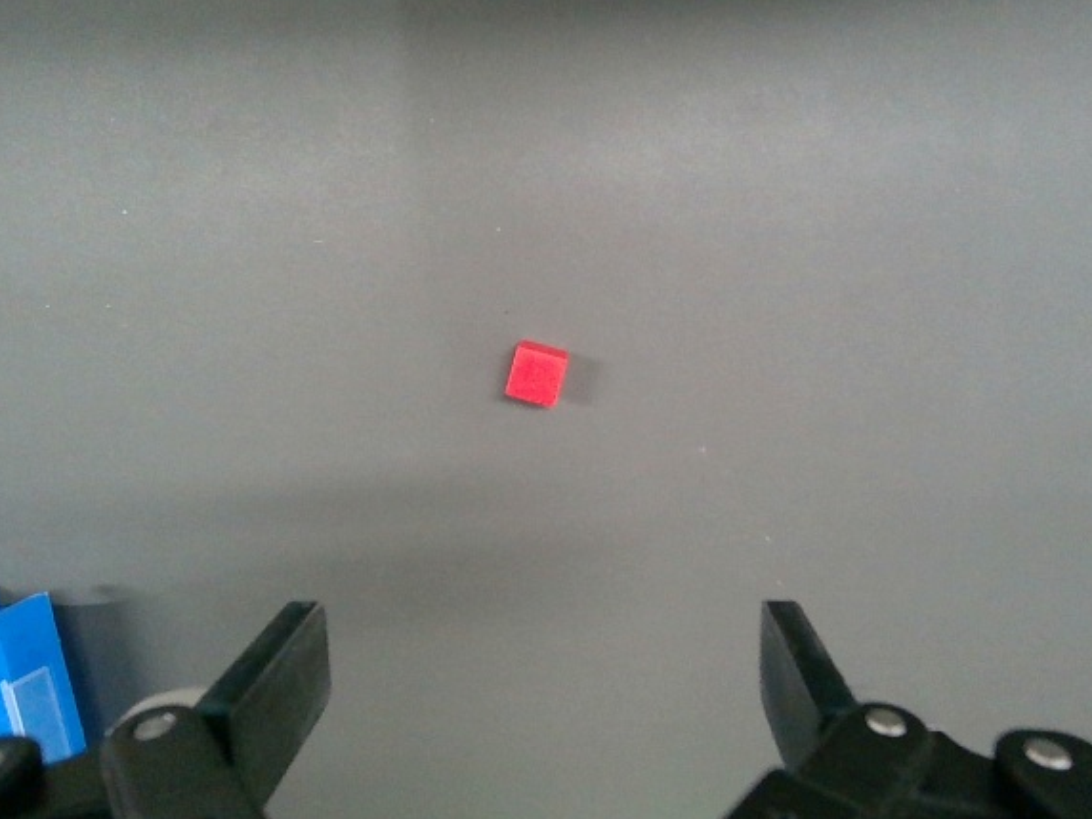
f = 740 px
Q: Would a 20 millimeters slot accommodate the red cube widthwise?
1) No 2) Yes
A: 1
